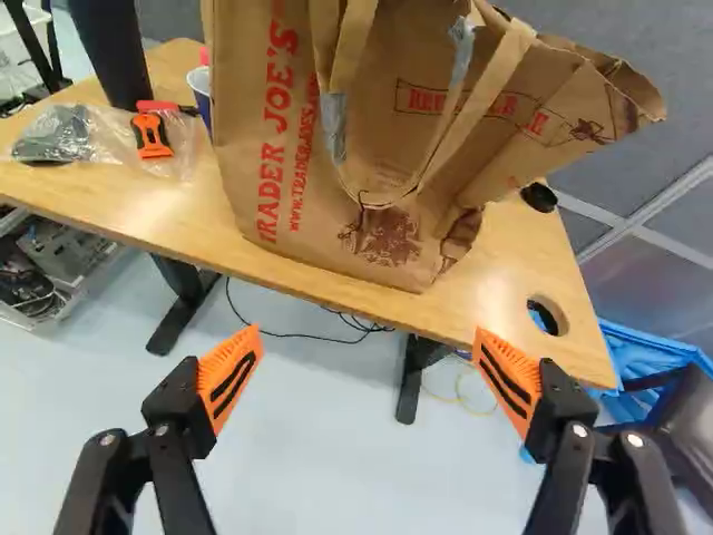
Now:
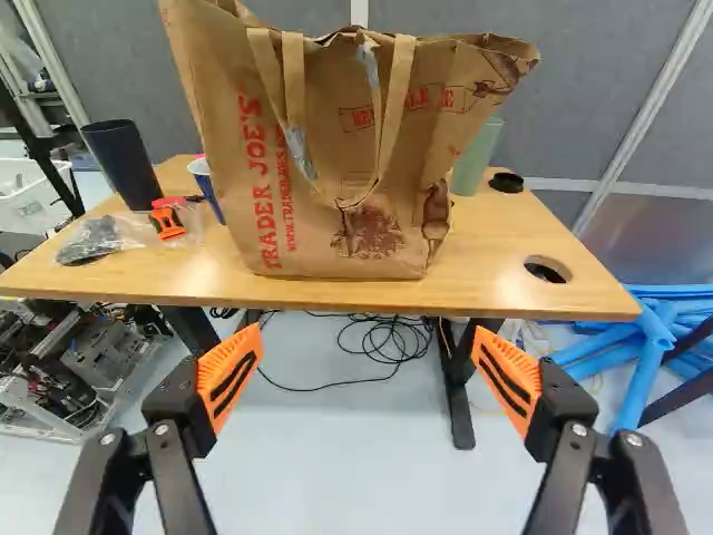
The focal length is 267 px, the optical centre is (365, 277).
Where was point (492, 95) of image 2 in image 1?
[592, 142]
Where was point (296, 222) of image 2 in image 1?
[306, 199]
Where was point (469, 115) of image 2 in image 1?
[552, 151]
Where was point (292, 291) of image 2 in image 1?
[282, 271]
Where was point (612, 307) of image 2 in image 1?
[594, 376]
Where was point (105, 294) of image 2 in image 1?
[68, 217]
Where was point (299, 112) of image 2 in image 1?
[347, 75]
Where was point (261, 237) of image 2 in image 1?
[260, 206]
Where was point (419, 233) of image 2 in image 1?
[437, 248]
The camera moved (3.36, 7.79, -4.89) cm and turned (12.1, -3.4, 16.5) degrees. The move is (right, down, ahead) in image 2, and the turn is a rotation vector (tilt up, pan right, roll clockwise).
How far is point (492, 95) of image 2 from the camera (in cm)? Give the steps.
Same point in image 1: (592, 142)
Lens distortion: small
With the camera's turn undone = (592, 142) rotated by (-12.1, 3.4, -16.5) degrees = (557, 146)
Parallax in x = 557 − 492 = 65 px
Pixels from centre = 557 − 365 = 192 px
Depth = (focal length × move right − pixels from centre × move ahead) ÷ parallax = (267 × 3.36 − 192 × (-4.89)) ÷ 65 = (897.12 − (-938.88)) ÷ 65 = 1836 ÷ 65 = 28.2 cm
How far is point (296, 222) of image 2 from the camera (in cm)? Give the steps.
Same point in image 1: (306, 199)
Lens distortion: small
With the camera's turn undone = (306, 199) rotated by (-12.1, 3.4, -16.5) degrees = (313, 274)
Parallax in y = 274 − 222 = 52 px
Pixels from centre = 274 − 277 = -3 px
Depth = (focal length × move down − pixels from centre × move ahead) ÷ parallax = (267 × 7.79 − (-3) × (-4.89)) ÷ 52 = (2079.93 − 14.67) ÷ 52 = 2065.26 ÷ 52 = 39.7 cm
